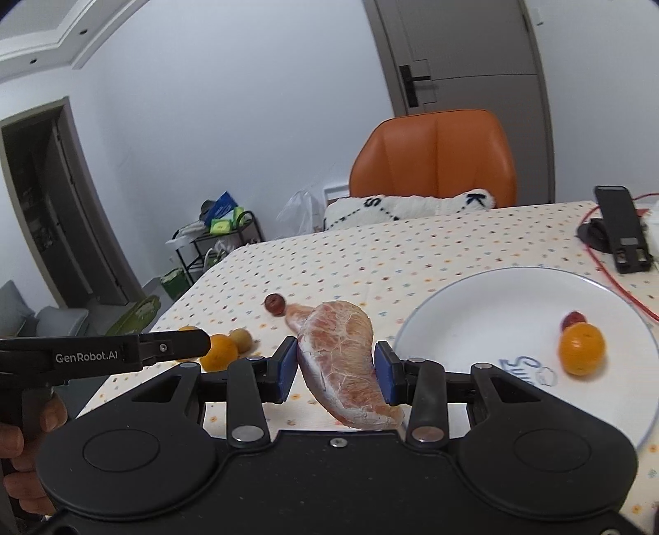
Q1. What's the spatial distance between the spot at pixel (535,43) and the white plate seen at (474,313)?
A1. 174.6 centimetres

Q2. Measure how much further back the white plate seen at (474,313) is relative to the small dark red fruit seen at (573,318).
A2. 5.6 centimetres

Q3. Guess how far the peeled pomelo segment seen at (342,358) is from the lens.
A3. 12.1 centimetres

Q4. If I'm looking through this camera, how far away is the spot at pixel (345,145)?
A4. 163.6 centimetres

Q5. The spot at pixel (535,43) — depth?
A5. 103.0 centimetres

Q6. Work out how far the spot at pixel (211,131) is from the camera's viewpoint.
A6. 172.9 centimetres

